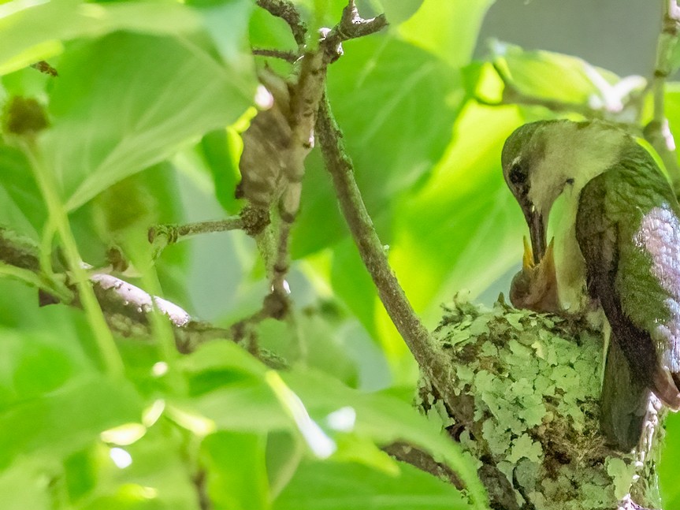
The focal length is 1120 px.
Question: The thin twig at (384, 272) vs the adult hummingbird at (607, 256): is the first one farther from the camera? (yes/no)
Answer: no

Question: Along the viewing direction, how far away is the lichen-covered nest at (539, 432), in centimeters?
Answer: 20.8 centimeters

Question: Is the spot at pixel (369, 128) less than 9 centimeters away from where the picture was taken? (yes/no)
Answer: no

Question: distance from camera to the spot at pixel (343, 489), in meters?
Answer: 0.211 meters

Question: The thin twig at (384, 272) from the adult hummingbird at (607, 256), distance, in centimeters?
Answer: 5.4 centimeters

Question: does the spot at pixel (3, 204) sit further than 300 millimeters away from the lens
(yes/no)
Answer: no

